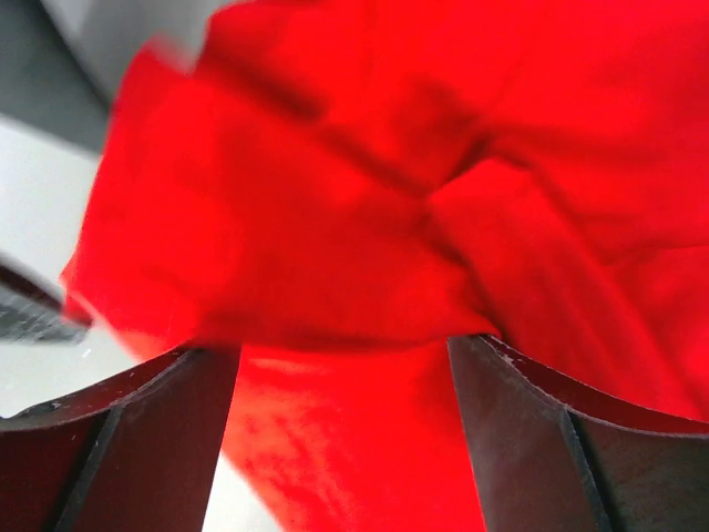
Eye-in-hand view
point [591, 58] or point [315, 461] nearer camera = point [591, 58]
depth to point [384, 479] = 0.18 m
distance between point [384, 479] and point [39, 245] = 0.22 m
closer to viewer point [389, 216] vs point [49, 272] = point [389, 216]
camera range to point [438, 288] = 0.14 m
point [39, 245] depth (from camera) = 0.24 m
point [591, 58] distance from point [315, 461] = 0.18 m
